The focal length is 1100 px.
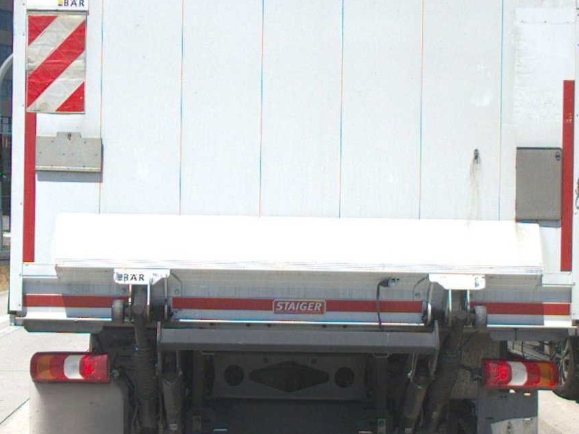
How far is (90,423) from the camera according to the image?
4.96 metres

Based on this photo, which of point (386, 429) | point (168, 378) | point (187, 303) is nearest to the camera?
point (187, 303)

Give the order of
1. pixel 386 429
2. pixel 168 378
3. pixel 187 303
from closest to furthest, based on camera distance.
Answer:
1. pixel 187 303
2. pixel 386 429
3. pixel 168 378

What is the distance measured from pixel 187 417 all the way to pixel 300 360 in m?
0.59

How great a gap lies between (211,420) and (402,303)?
112 centimetres

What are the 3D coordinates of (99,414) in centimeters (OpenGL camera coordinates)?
(-86, -85, -491)

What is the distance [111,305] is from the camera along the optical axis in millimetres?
4727

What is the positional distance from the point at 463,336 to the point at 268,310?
125cm

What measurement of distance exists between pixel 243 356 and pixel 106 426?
0.72 metres

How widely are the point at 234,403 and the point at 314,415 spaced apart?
15.6 inches

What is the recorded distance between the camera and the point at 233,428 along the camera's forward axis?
530cm

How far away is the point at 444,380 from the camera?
236 inches

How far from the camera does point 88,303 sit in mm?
4734

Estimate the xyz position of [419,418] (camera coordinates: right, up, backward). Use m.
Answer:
(0.59, -0.88, -5.05)

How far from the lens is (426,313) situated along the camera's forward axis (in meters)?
4.82

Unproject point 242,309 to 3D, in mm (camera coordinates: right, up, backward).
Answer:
(-203, -384, -4778)

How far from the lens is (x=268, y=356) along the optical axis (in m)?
5.18

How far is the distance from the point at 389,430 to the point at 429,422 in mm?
202

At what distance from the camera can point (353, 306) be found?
4.77 meters

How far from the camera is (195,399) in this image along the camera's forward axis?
5.01 m

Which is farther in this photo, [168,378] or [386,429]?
[168,378]

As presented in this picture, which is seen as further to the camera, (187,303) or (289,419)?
(289,419)
